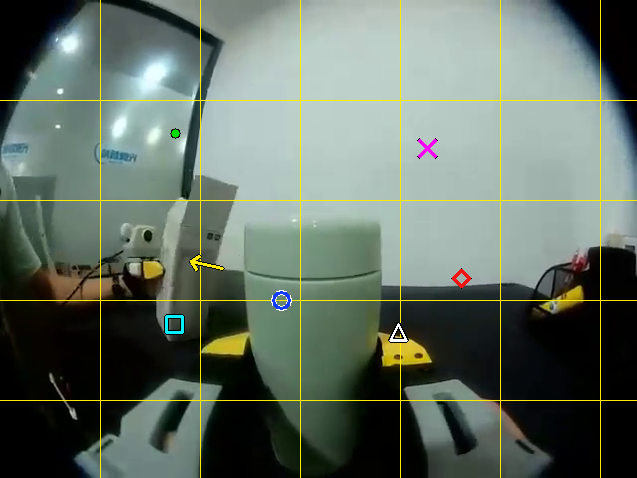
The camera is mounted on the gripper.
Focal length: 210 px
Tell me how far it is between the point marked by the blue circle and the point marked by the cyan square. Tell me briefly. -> approx 26.3 centimeters
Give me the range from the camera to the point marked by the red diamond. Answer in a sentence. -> It's roughly 48.6 centimeters from the lens.
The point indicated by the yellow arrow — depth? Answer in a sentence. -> It's roughly 22.7 centimeters from the lens.
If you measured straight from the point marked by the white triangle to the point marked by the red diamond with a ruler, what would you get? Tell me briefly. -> approx 34.5 centimeters
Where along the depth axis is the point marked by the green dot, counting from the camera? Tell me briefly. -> Approximately 82.6 centimeters.
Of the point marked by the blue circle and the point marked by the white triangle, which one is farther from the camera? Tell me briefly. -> The point marked by the white triangle.
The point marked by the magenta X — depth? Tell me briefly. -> Roughly 51.2 centimeters from the viewpoint.
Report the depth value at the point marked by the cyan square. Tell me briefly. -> 22.6 centimeters or so.
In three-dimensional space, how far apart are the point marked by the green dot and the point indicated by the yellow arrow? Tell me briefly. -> ~102.5 centimeters
